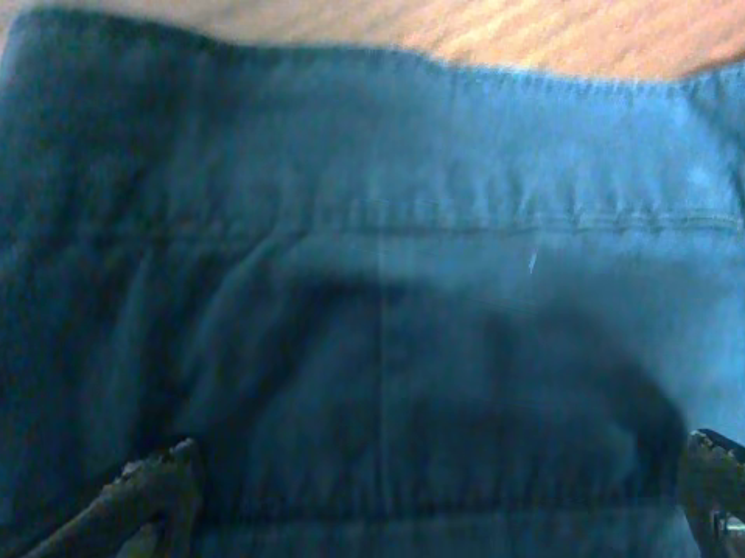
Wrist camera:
Which side of the fingers is the navy fabric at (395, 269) on, and how far over, in cm?
=> left by 0.9 cm
I need the approach-axis distance from the fingertips to the navy fabric.
A) 4.7 cm
B) 2.5 cm
=> B
how much up/down does the arm need to go, in the gripper's frame, to face the navy fabric straight on
A) down by 2.8 cm
B) up by 2.8 cm
=> B
